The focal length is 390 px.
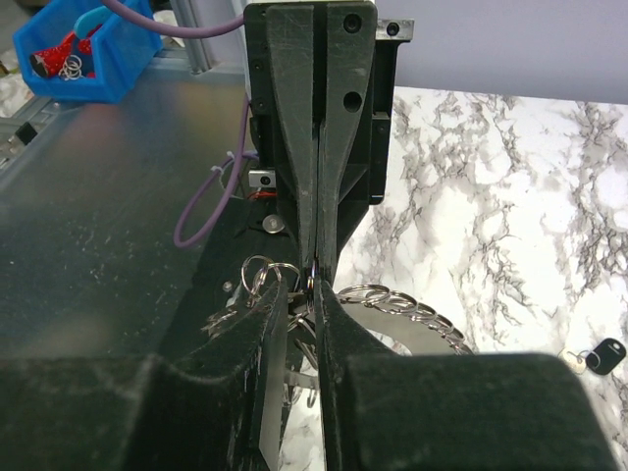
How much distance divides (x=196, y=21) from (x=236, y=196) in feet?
1.23

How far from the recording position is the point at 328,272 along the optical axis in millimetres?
154

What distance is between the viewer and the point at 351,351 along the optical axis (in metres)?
0.08

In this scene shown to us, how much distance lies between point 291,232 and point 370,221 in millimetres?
321

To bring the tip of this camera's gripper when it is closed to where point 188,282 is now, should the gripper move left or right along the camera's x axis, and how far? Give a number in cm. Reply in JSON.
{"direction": "left", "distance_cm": 14.7}

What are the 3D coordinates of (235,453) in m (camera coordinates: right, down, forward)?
(-0.014, 0.036, 0.064)

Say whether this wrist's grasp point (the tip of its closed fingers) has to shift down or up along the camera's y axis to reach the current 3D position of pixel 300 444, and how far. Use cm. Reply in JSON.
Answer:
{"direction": "down", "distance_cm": 17.0}

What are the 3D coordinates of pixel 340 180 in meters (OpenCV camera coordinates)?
(0.010, -0.024, 0.163)

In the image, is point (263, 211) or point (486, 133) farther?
point (486, 133)

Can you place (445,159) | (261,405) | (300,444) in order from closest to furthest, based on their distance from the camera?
(261,405) < (300,444) < (445,159)

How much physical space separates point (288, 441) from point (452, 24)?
630mm

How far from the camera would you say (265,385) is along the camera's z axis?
83 mm

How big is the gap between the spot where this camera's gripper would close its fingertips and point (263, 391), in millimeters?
70

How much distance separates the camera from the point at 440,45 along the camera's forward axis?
0.63 m

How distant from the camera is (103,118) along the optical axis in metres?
0.67

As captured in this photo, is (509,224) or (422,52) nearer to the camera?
(509,224)

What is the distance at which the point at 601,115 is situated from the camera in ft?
1.95

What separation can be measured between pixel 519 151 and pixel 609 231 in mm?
161

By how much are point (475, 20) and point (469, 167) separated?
0.800 ft

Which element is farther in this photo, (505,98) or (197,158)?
(505,98)

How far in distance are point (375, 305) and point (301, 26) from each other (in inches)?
4.91

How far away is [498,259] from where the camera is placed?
0.45 m

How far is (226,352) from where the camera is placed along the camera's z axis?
82 mm

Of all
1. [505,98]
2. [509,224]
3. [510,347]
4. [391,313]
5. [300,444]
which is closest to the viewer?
[391,313]

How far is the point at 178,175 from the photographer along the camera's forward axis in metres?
0.57

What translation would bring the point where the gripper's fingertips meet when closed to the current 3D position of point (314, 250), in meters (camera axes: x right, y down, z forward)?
(0.005, -0.014, 0.007)

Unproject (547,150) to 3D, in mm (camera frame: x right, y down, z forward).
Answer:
(335, -127, 555)
